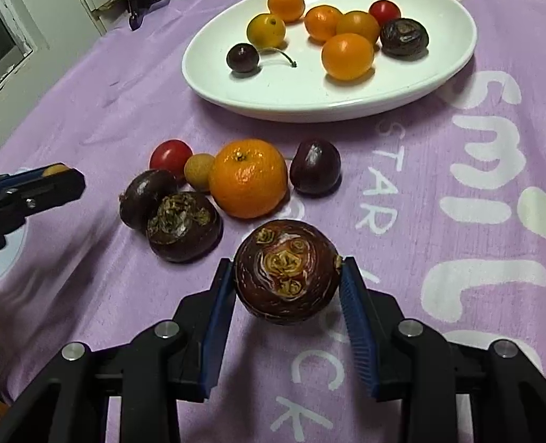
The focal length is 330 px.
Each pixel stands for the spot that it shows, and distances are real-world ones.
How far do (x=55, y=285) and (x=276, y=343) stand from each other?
0.558 feet

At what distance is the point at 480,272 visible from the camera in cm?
13.2

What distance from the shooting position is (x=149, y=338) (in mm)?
76

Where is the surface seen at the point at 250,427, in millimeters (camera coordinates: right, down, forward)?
(-11, 92, 123)

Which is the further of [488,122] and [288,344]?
[488,122]

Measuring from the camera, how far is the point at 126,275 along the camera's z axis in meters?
0.188

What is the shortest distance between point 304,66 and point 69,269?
0.244 meters

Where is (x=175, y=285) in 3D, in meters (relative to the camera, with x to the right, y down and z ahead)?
(-0.055, 0.037, 0.177)

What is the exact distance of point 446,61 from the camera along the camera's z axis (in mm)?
190

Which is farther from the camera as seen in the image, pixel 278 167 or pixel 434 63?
pixel 434 63

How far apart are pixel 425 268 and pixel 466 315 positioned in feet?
0.101

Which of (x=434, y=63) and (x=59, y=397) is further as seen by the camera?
(x=434, y=63)

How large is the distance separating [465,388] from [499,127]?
0.175 m

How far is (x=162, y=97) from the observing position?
29.1 centimetres

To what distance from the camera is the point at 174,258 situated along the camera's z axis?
0.176 metres

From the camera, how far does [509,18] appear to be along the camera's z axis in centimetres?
22.2

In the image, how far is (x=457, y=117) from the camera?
0.602 ft

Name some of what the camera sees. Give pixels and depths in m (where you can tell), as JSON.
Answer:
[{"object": "mandarin", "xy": [247, 178], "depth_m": 0.168}, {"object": "red tomato", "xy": [170, 156], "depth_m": 0.206}, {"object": "dark brown water chestnut", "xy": [286, 271]}, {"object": "longan", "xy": [198, 170], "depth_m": 0.197}, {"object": "dark cherry", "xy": [315, 166], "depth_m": 0.171}, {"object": "white oval plate", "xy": [241, 94]}]
